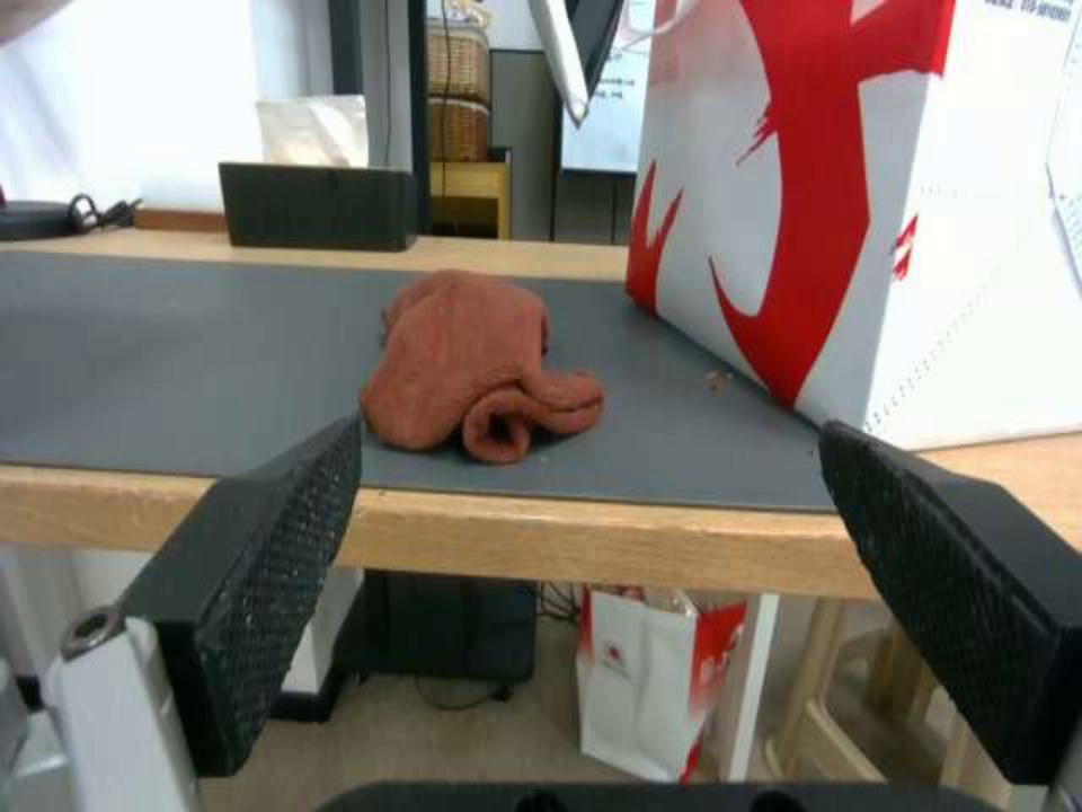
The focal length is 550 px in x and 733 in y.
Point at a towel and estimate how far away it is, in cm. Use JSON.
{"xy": [463, 368], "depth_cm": 25.8}
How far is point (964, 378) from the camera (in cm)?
28.0
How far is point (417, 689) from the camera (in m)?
1.175
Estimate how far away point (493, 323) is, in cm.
26.9
